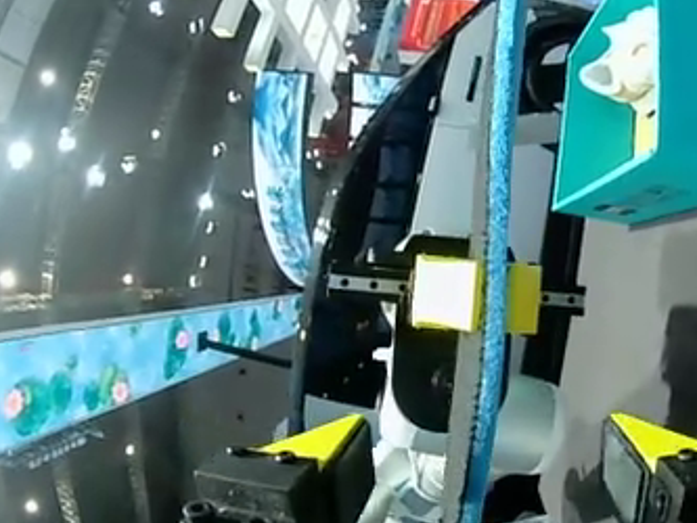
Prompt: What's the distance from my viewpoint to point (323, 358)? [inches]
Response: 116.1

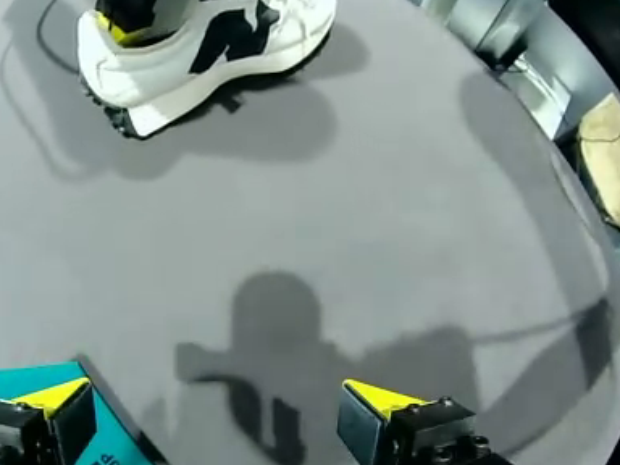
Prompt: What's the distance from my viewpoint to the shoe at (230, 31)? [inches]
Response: 9.9

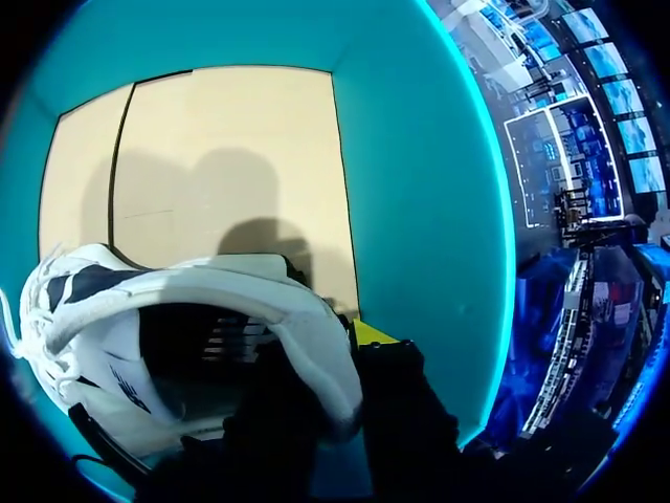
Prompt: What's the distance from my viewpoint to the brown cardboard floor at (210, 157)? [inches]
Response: 5.7

